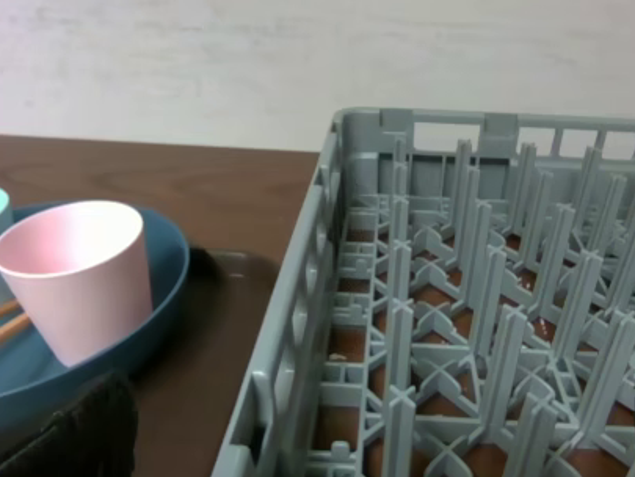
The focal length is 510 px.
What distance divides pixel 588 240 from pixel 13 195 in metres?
0.55

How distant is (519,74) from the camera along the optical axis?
521mm

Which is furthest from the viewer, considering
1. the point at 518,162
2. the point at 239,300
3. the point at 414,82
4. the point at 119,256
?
the point at 414,82

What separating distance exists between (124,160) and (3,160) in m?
0.13

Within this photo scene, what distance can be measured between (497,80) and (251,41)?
0.888 ft

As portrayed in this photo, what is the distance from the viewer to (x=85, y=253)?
0.33 m

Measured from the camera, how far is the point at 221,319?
1.215ft

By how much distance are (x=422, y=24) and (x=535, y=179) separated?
21.2 centimetres

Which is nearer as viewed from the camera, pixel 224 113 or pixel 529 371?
pixel 529 371

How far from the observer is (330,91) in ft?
1.87

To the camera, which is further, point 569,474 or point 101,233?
point 101,233

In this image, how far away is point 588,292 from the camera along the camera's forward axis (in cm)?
28.6

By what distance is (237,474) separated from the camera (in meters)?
0.16

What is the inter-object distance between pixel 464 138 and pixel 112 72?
1.353 ft

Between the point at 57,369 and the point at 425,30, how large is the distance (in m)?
0.44

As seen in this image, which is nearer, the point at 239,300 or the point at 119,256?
the point at 119,256

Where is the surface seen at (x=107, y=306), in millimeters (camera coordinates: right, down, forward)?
(-113, 37, 291)

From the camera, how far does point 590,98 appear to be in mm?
518

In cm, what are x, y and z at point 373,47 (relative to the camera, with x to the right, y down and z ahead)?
(6.1, -20.4, 53.7)

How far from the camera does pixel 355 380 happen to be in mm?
307

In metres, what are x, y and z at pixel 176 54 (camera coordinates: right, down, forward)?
(-0.156, -0.206, 0.583)

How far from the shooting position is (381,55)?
53.9 centimetres

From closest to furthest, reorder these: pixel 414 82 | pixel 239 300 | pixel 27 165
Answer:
pixel 239 300 < pixel 414 82 < pixel 27 165
